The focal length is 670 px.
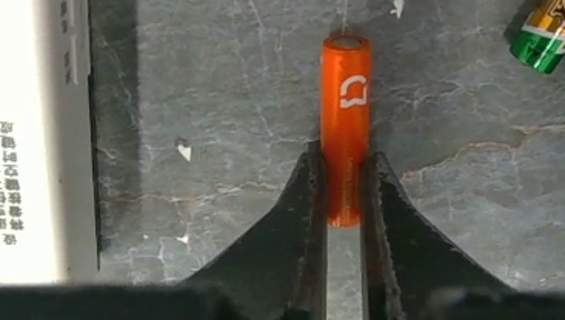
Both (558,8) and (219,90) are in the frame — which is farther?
(219,90)

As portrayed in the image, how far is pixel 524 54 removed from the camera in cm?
13.1

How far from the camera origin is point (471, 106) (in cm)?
14.6

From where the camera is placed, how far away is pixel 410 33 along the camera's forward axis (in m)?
0.137

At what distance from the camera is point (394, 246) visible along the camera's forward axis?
0.092m

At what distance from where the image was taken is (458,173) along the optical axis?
6.09 inches

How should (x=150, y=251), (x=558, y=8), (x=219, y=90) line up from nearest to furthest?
(x=558, y=8)
(x=219, y=90)
(x=150, y=251)

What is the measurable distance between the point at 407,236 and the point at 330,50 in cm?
5.1

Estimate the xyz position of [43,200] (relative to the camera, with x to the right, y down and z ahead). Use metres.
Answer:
(-0.044, 0.007, 0.130)

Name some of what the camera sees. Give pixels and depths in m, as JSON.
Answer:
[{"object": "orange battery", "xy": [347, 96], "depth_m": 0.135}]

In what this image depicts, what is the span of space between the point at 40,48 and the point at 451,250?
75 mm

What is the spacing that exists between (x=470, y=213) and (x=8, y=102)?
0.104 m

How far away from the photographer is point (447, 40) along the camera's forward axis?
0.452 ft

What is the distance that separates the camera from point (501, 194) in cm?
15.7

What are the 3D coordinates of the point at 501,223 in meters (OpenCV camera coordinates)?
(0.054, 0.016, 0.162)

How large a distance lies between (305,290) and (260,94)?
7.3cm

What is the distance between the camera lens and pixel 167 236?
165 mm

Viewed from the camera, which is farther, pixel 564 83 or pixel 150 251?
pixel 150 251
